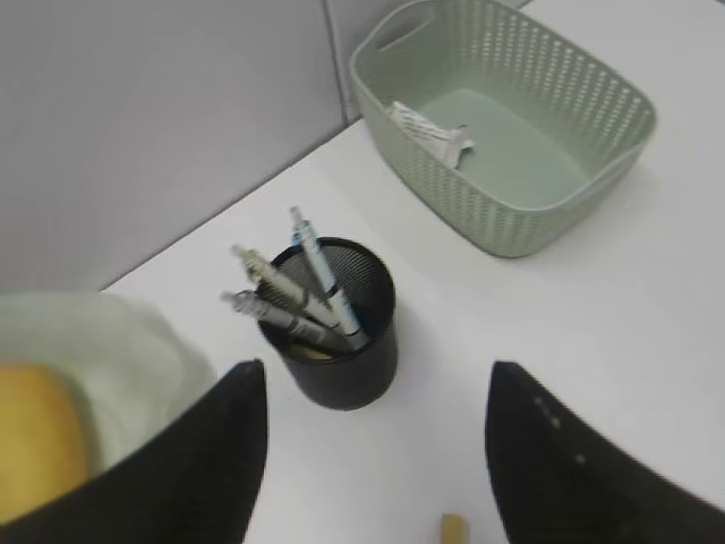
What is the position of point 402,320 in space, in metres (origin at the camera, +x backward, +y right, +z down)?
(-0.418, 0.030, 0.051)

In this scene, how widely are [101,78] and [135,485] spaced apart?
0.324 meters

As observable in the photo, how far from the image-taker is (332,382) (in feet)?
1.103

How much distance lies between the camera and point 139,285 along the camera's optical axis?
17.68 inches

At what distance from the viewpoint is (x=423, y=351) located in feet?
1.326

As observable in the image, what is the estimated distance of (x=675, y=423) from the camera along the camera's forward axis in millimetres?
367

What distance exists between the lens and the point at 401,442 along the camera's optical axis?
37.1 cm

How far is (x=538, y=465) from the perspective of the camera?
88 mm

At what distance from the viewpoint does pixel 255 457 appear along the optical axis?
109 millimetres

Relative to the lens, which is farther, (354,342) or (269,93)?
(269,93)

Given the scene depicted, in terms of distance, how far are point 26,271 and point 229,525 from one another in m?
0.363

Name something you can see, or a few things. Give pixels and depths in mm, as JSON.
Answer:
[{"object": "pen holder", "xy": [340, 368], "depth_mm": 318}]

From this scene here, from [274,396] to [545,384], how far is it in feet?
0.618

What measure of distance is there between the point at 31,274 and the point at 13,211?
0.059m

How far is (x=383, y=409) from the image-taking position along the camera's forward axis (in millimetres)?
384

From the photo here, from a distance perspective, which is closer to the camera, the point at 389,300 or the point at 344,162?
the point at 389,300

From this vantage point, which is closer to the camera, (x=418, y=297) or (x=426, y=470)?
(x=426, y=470)

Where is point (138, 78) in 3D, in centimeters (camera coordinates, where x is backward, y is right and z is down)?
(-35.5, -14.1, -10.9)
